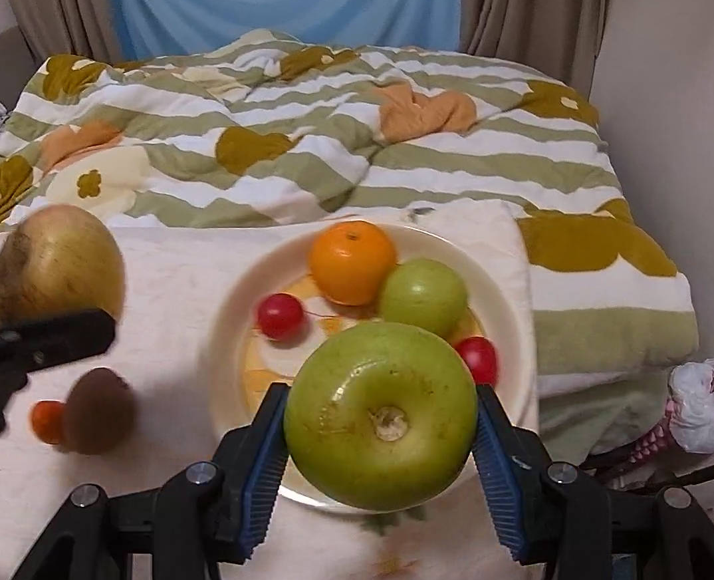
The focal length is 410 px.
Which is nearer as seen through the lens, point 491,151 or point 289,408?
point 289,408

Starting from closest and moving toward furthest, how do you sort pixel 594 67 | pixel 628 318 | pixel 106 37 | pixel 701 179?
1. pixel 628 318
2. pixel 701 179
3. pixel 594 67
4. pixel 106 37

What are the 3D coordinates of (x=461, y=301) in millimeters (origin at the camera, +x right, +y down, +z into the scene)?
(61, 7, 234)

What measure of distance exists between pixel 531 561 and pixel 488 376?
172mm

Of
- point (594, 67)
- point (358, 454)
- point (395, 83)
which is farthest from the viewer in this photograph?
point (594, 67)

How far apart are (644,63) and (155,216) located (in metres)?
1.121

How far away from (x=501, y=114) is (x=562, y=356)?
1.968 feet

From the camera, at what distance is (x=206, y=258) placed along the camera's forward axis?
13.08 inches

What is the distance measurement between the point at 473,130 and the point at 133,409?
77.1 cm

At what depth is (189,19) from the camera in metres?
1.218

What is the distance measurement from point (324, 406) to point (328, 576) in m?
0.160

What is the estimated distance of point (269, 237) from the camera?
0.356 metres

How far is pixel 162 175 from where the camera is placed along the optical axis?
0.719 m

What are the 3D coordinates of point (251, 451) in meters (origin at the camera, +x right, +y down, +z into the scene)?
(-0.023, 0.035, 0.082)

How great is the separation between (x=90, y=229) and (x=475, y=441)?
0.160 m

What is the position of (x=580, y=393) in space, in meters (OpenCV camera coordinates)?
(0.280, 0.131, 0.448)

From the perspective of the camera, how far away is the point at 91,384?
0.218 meters

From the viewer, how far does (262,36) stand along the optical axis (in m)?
1.090

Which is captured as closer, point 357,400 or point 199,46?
point 357,400

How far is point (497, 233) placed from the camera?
0.315 meters

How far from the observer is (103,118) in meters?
0.786

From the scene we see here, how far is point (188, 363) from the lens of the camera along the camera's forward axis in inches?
10.68

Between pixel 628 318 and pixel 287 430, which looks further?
pixel 628 318
